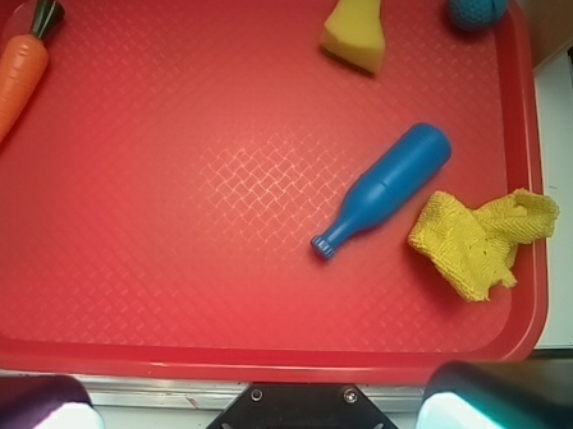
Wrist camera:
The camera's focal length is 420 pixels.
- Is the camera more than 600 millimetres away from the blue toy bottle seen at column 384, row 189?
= Nope
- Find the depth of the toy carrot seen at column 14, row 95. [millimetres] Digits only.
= 303
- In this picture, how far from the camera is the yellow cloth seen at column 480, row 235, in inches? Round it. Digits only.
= 11
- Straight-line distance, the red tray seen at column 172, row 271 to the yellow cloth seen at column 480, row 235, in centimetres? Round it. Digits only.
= 21
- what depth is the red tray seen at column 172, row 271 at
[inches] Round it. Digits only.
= 12
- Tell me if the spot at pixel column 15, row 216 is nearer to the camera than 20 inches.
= Yep
